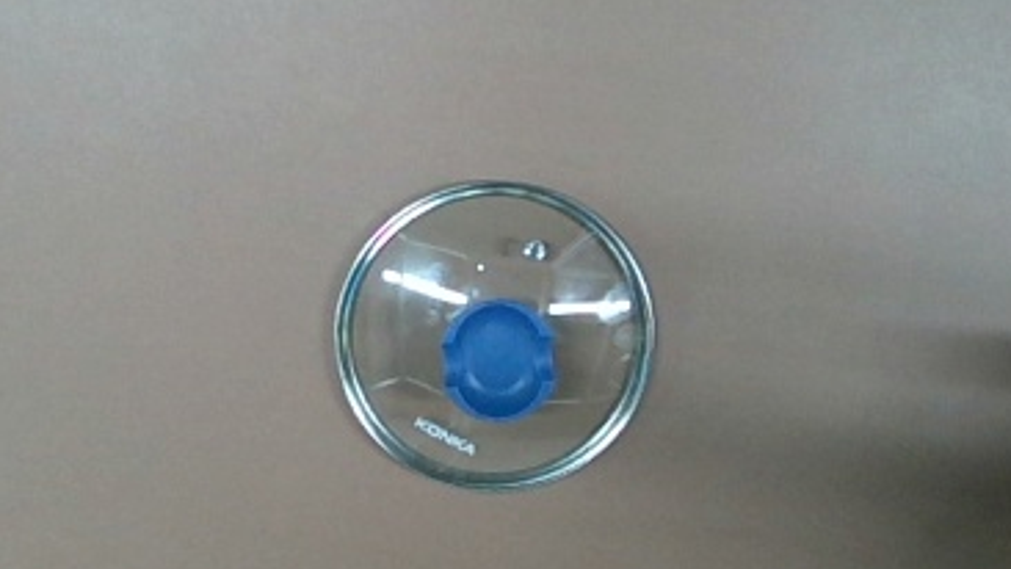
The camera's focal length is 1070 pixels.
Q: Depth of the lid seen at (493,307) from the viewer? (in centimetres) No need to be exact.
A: That's 54 cm.
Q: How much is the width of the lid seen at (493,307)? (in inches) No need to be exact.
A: Just about 7 in.
